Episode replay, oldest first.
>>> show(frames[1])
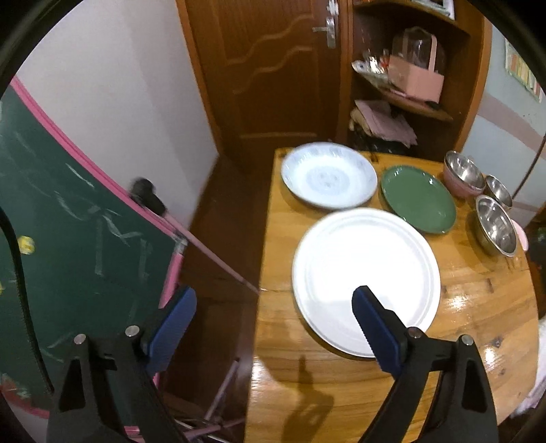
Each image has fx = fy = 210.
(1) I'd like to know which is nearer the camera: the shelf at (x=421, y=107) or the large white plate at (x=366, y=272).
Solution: The large white plate.
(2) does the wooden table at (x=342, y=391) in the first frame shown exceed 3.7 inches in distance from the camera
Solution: Yes.
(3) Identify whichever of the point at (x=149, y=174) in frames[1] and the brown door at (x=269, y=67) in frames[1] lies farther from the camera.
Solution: The brown door at (x=269, y=67) in frames[1].
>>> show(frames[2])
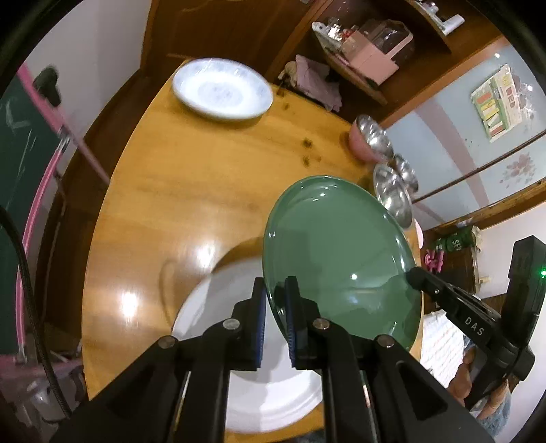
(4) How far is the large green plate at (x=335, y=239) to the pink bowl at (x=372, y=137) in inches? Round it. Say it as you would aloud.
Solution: Fifteen inches.
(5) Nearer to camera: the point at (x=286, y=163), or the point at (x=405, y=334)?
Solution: The point at (x=405, y=334).
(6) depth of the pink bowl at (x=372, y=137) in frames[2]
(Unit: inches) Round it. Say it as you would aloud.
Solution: Sixteen inches.
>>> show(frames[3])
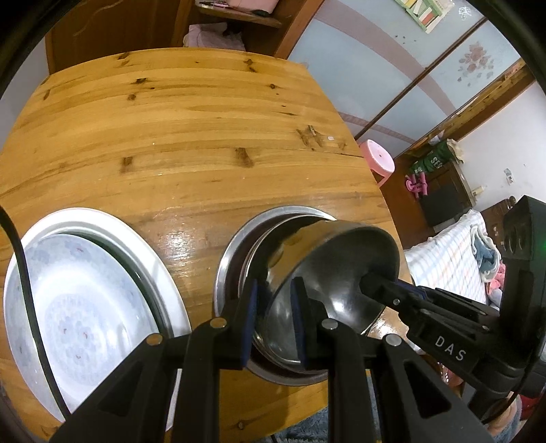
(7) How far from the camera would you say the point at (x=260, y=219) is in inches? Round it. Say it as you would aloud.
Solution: Six inches.
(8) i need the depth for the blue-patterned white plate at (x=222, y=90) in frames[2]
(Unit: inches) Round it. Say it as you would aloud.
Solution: Twelve inches.
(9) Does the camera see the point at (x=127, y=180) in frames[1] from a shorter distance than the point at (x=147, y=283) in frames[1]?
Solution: No.
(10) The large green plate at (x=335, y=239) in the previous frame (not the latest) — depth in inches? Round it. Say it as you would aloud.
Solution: Seven inches.
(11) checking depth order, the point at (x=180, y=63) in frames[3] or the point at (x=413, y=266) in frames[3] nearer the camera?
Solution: The point at (x=180, y=63) in frames[3].
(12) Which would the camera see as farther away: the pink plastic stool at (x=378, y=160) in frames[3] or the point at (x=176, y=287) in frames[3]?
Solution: The pink plastic stool at (x=378, y=160) in frames[3].
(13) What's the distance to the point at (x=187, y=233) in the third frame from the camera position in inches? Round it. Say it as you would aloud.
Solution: Seven inches.
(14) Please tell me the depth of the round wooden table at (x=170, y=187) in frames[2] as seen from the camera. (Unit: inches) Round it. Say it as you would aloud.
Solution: Nine inches.
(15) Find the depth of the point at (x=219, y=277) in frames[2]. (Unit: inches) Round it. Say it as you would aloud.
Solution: Eight inches.
